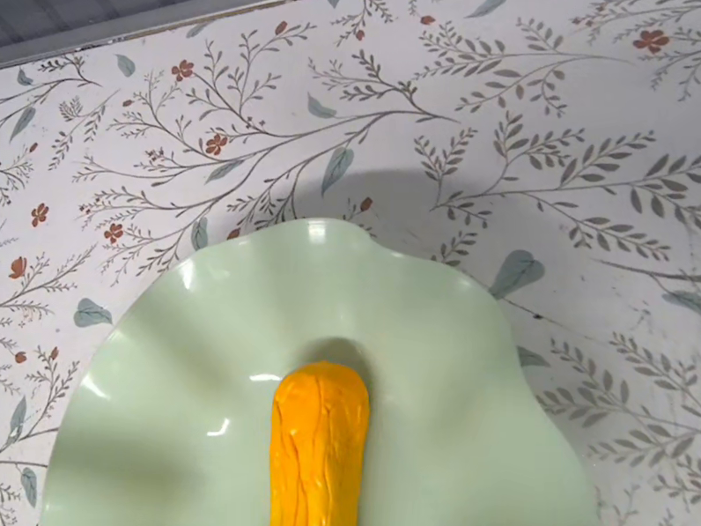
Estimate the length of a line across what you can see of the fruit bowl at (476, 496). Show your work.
True span ≈ 22.9 cm
Edge pixels: (44, 494), (589, 494)
Span in pixels = 589 − 44 = 545 px
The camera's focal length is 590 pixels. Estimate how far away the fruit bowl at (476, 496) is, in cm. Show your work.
Depth = focal length × true span ÷ span in pixels = 590 × 22.9 ÷ 545 = 24.8 cm
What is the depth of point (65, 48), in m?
0.511
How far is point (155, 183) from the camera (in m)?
0.409
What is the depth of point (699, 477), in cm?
23.7
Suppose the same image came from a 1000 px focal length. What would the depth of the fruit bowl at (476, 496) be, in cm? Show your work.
Depth = focal length × true span ÷ span in pixels = 1000 × 22.9 ÷ 545 = 42.0 cm
